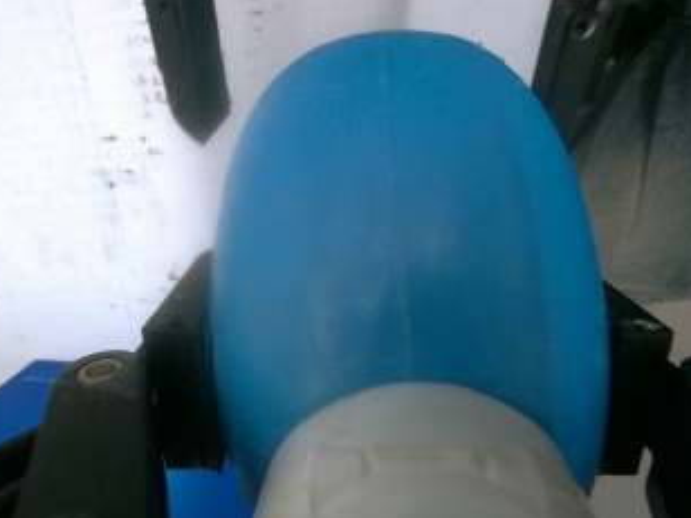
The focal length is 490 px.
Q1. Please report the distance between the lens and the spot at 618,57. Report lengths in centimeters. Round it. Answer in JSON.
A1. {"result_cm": 44}

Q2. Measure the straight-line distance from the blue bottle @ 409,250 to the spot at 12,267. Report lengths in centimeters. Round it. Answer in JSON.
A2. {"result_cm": 39}

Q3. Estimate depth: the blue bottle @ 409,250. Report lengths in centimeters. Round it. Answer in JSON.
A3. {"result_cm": 7}

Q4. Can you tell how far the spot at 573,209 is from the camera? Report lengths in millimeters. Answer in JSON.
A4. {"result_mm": 75}

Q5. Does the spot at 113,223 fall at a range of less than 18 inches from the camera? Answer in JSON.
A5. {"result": true}

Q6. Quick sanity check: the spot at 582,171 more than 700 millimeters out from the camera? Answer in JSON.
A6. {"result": false}

